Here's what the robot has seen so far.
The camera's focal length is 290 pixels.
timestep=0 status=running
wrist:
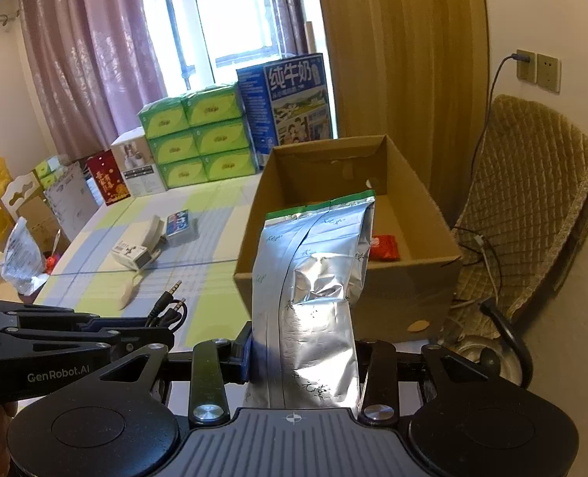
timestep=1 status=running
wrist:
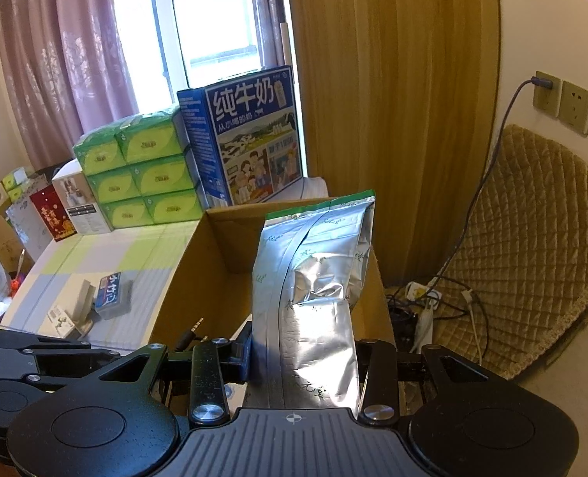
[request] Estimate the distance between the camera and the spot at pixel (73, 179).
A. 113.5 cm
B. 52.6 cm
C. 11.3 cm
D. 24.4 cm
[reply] B.
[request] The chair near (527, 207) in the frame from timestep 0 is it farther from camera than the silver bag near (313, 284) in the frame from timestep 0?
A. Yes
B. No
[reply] A.
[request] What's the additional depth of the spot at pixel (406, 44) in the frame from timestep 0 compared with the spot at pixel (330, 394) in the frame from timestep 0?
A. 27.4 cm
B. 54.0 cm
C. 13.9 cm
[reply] B.
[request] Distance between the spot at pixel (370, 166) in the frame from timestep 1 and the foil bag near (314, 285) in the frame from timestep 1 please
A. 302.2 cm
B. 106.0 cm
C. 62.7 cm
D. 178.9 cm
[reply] C.
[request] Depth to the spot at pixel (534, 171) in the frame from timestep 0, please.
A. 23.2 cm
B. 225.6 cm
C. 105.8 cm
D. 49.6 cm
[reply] D.
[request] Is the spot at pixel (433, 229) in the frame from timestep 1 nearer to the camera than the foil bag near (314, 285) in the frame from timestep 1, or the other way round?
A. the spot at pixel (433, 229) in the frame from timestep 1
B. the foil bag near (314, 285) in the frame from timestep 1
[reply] B.
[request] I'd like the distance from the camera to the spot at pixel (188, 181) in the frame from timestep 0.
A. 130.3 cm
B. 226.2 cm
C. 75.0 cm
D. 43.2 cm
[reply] C.
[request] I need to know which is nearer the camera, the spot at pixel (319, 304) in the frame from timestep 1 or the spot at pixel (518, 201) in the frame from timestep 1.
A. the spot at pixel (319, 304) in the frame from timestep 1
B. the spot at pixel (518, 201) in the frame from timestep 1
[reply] A.
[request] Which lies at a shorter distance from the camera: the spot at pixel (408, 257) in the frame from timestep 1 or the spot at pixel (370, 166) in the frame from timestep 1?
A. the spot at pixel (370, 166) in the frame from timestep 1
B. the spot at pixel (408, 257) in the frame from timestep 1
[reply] A.
